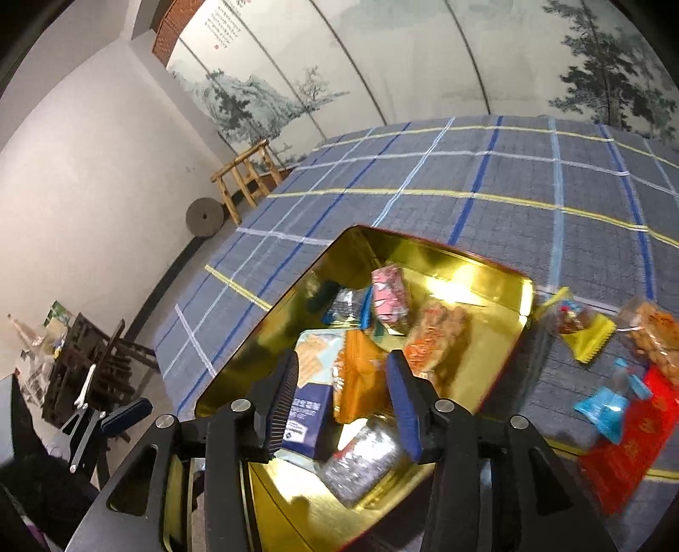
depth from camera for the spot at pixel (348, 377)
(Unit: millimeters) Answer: 155 mm
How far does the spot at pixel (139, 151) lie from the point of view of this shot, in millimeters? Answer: 1930 mm
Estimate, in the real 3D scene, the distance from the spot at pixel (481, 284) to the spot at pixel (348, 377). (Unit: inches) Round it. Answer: 4 in
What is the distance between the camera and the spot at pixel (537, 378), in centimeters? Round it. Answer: 13 cm
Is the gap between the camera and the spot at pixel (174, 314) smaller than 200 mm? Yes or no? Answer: no
